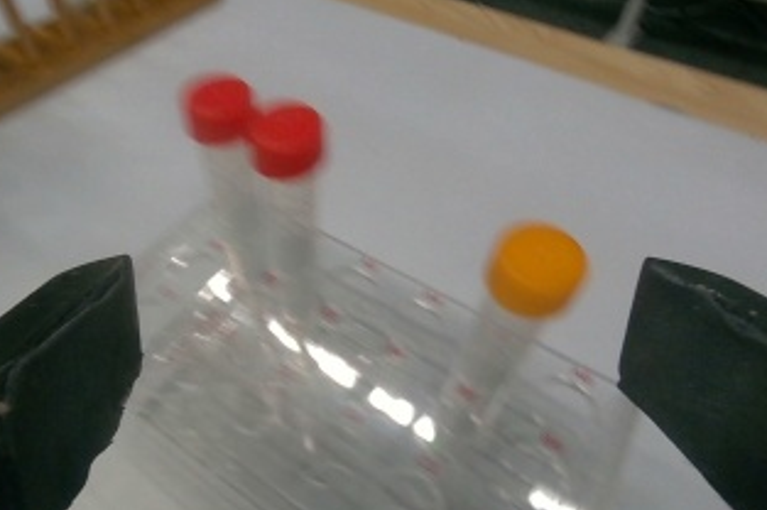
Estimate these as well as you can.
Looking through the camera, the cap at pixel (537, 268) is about 11.6 centimetres away.
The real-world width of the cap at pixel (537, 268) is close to 1.9 centimetres.
